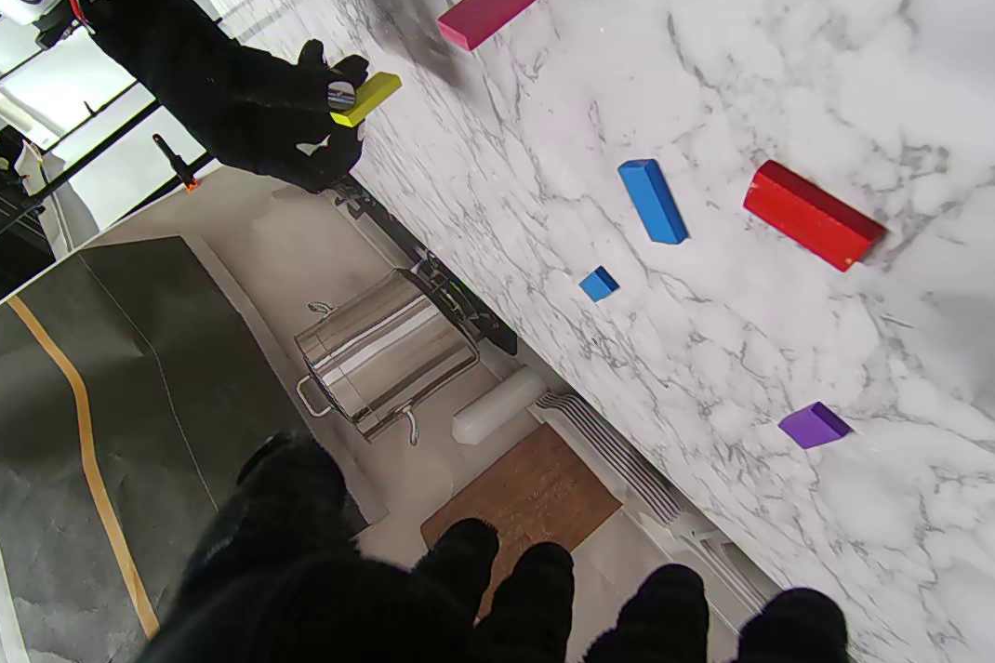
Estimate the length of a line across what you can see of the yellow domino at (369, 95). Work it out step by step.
True span ≈ 4.4 cm
Endpoints: (339, 123), (394, 74)
Span in the image = sqrt((394 - 339)^2 + (123 - 74)^2) = 74 px
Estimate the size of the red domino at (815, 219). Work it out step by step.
True span ≈ 4.3 cm
Endpoints: (752, 180), (867, 251)
Span in the image = sqrt((867 - 752)^2 + (251 - 180)^2) = 135 px
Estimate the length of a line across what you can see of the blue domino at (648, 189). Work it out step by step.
True span ≈ 4.5 cm
Endpoints: (634, 160), (674, 244)
Span in the image = sqrt((674 - 634)^2 + (244 - 160)^2) = 93 px
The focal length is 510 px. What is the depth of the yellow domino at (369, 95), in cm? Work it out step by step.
Distance = focal length * true span / span in the image = 510 * 4.4 / 74 = 30.3 cm
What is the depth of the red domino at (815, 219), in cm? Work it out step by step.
Distance = focal length * true span / span in the image = 510 * 4.3 / 135 = 16.2 cm
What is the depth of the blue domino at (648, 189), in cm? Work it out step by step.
Distance = focal length * true span / span in the image = 510 * 4.5 / 93 = 24.7 cm
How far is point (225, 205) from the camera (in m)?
1.06
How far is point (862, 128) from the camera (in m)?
0.14
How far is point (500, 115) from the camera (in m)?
0.31
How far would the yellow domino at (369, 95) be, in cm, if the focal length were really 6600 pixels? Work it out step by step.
Distance = focal length * true span / span in the image = 6600 * 4.4 / 74 = 392.4 cm
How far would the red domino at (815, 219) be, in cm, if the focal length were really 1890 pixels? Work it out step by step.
Distance = focal length * true span / span in the image = 1890 * 4.3 / 135 = 60.2 cm
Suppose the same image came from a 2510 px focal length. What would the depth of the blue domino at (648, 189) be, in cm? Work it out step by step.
Distance = focal length * true span / span in the image = 2510 * 4.5 / 93 = 121.5 cm
